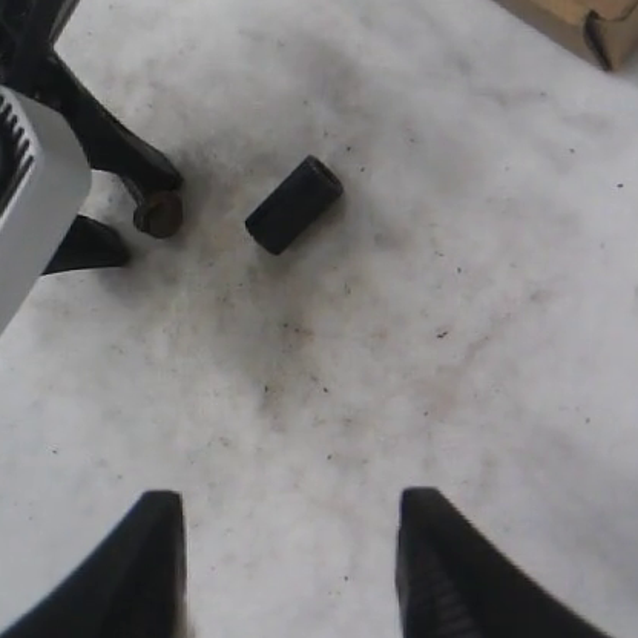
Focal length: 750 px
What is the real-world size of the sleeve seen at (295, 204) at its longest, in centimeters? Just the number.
3.6
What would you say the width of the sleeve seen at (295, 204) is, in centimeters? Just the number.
1.8
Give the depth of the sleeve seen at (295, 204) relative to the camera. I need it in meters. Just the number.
0.262
